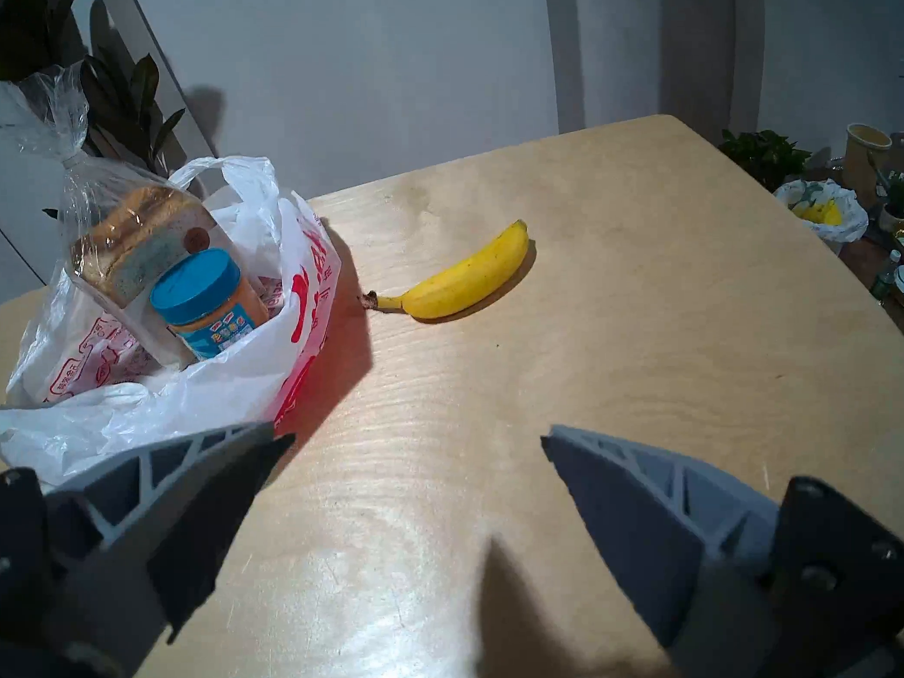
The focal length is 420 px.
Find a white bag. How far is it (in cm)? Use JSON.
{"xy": [252, 380], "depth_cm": 26.4}
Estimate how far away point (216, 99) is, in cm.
148.1
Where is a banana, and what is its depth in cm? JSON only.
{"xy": [471, 279], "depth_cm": 32.9}
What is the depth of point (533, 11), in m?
1.17
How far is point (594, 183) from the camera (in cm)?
42.7
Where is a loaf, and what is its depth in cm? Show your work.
Pixel: (160, 225)
Edge pixels: (85, 280), (195, 199)
Size in pixels = √((195 − 85)² + (280 − 199)²) = 137 px
Physical size ≈ 11.4 cm
Distance from the camera = focal length × physical size ÷ size in pixels = 420 × 11.4 ÷ 137 = 34.9 cm
